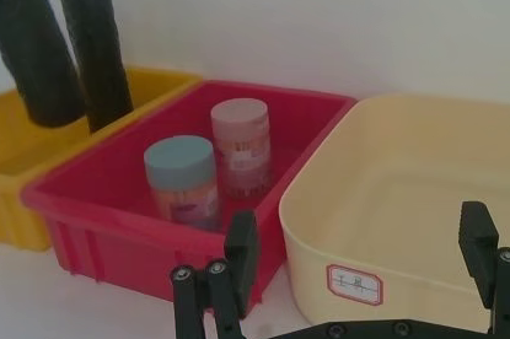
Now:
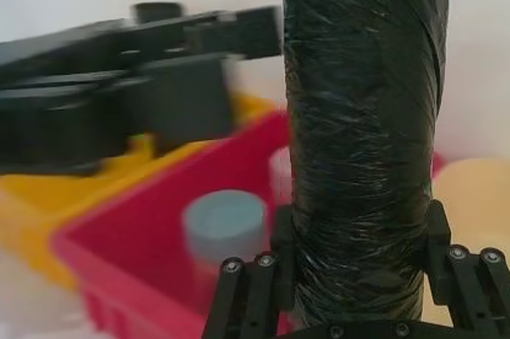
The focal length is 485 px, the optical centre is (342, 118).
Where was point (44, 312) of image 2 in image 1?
[18, 269]
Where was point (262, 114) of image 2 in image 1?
[196, 83]
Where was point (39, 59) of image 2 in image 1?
moved
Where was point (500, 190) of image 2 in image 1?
[406, 118]
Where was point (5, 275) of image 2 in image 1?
out of view
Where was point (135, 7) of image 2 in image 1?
out of view
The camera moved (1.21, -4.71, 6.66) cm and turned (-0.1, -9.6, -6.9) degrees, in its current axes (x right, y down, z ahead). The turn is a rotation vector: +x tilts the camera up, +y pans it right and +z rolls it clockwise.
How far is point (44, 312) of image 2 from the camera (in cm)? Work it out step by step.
Match in image 1: (18, 269)
Lens distortion: too large to triangulate
Depth ≈ 32.8 cm
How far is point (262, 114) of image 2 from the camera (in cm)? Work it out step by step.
Match in image 1: (196, 83)
Lens distortion: small
Corrected for the turn = (196, 83) rotated by (0.1, 9.6, 6.9) degrees = (286, 71)
Parallax in y = 71 − 114 = -43 px
Pixels from centre = 71 − 118 = -47 px
Depth = (focal length × move down − pixels from centre × move ahead) ÷ parallax = (485 × (-4.71) − (-47) × 6.66) ÷ (-43) = (-2284.35 − (-313.02)) ÷ (-43) = -1971.33 ÷ (-43) = 45.8 cm
